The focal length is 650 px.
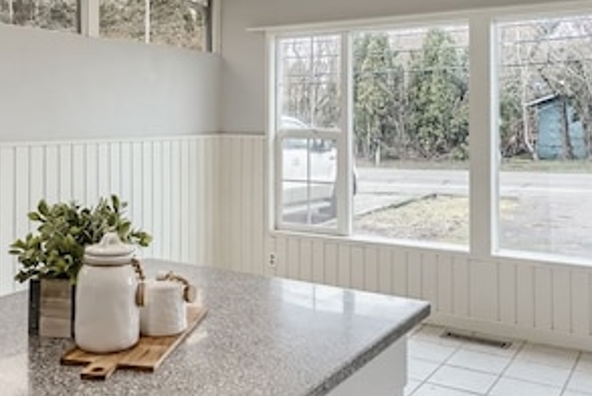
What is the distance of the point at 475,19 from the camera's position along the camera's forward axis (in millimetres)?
4014

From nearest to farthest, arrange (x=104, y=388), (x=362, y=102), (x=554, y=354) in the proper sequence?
(x=104, y=388), (x=554, y=354), (x=362, y=102)

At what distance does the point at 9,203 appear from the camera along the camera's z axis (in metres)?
3.64

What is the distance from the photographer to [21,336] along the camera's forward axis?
157cm

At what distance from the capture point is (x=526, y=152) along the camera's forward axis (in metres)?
4.03

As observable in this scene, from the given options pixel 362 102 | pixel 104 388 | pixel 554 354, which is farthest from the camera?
pixel 362 102

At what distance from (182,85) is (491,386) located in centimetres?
288

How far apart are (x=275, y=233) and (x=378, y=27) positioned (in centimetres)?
171

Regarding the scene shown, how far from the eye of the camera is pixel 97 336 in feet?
4.67

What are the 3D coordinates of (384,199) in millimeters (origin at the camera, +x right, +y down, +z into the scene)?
(625, -7, 4621)

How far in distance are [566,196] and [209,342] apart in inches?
121

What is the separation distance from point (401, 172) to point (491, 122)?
0.73m

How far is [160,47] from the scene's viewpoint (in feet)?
15.0

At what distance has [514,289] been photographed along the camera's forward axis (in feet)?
13.4

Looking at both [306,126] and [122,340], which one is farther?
[306,126]

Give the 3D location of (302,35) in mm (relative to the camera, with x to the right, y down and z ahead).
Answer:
(44, -1217, 4731)

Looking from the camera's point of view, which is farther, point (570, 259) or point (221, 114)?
point (221, 114)

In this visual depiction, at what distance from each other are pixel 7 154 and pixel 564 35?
10.9 ft

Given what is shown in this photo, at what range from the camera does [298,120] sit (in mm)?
4882

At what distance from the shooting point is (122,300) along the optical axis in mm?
1413

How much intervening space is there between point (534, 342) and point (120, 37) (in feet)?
10.8

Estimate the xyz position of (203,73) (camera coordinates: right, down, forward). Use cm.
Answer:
(-72, -97, 493)

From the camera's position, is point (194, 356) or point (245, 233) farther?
point (245, 233)
